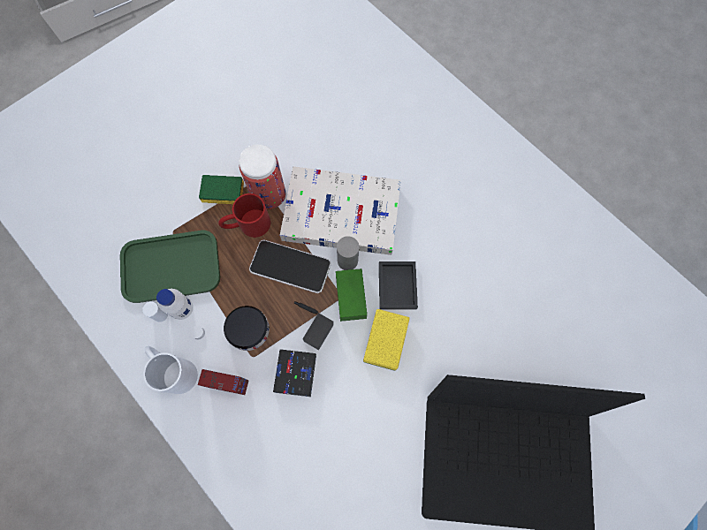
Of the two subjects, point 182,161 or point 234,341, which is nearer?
point 234,341

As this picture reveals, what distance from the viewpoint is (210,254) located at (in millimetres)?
1029

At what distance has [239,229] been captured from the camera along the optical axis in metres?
1.051

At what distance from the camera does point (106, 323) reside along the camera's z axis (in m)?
0.987

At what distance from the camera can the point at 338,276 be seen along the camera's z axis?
984 mm

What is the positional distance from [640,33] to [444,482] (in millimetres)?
2242

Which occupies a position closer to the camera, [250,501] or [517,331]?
[250,501]

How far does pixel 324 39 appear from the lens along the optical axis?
1207 mm

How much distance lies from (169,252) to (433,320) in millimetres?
568

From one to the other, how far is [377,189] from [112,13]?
1807 millimetres

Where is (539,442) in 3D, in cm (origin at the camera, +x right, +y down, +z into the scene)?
(34.9, 33.3, 92.1)

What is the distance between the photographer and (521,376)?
0.969 meters

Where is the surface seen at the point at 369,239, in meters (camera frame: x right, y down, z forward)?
(0.034, -0.052, 1.013)

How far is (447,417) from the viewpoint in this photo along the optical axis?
36.70 inches

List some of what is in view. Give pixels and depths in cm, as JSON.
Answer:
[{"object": "laptop", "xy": [512, 452], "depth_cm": 91.4}, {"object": "sponge", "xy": [220, 189], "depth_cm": 105.2}]

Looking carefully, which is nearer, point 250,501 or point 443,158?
point 250,501

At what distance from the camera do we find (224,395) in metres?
0.949

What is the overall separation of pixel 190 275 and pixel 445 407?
577mm
